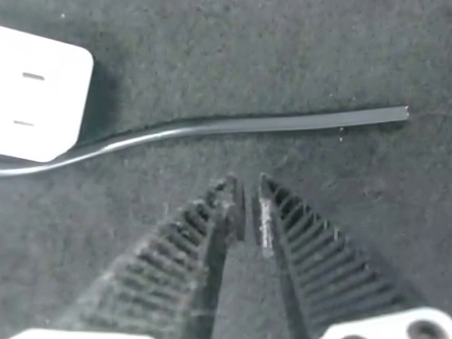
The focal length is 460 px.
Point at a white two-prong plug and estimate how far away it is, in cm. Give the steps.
Pixel: (25, 82)
Endpoints: (4, 154), (29, 34)
Apparent size = sqrt((29 - 4)**2 + (154 - 34)**2) = 123 px
Physical size ~ 3.0 cm
Depth = focal length * physical size / apparent size = 460 * 3.0 / 123 = 11.2 cm
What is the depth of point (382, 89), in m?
0.143
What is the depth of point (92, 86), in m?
0.131
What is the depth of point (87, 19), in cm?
12.9
